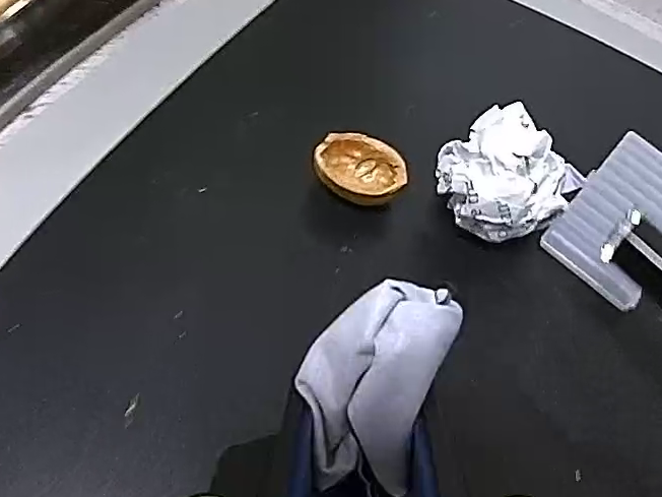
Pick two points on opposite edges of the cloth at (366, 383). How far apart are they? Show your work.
Physical size ~ 4.1 cm
Edges: (334, 485), (400, 281)
Apparent size = sqrt((400 - 334)**2 + (485 - 281)**2) = 214 px
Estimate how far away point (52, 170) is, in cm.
23.8
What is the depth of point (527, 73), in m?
0.341
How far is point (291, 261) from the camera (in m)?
0.233
